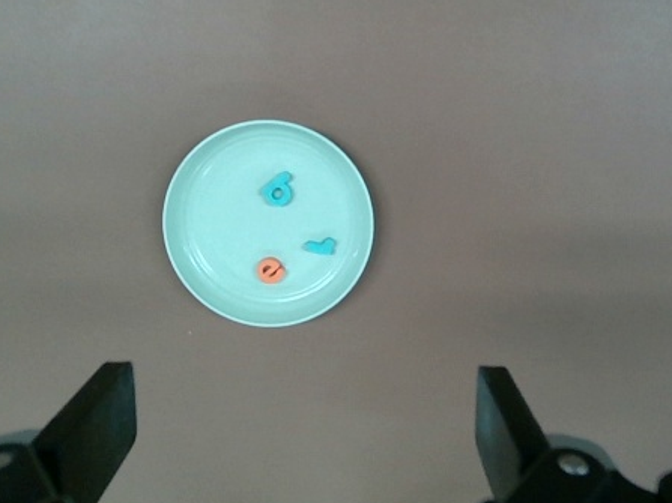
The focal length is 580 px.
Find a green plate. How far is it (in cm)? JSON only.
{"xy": [266, 188], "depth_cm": 55.9}
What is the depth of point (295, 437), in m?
0.600
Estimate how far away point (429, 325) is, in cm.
58.0
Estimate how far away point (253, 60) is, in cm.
55.2
